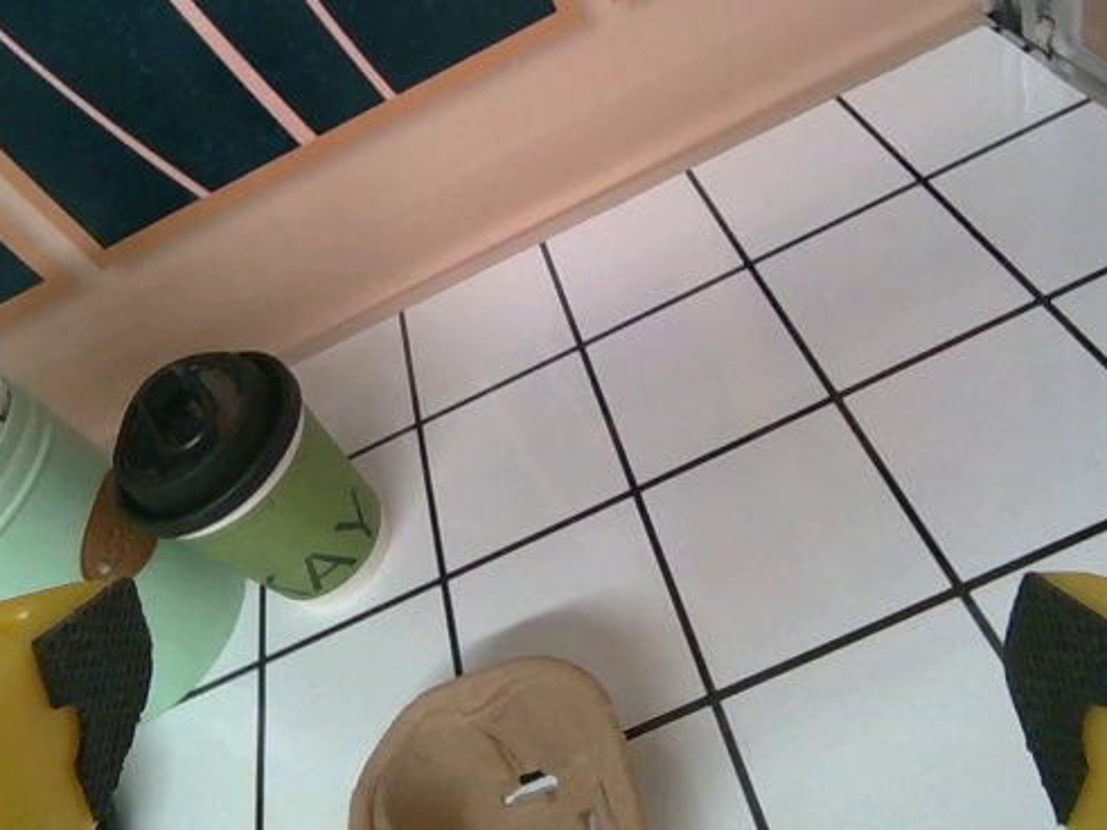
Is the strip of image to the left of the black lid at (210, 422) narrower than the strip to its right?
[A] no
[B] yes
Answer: B
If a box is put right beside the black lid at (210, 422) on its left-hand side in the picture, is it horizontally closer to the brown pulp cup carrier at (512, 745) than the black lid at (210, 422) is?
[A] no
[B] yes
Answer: A
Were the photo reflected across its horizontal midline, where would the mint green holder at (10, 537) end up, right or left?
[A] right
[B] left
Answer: B
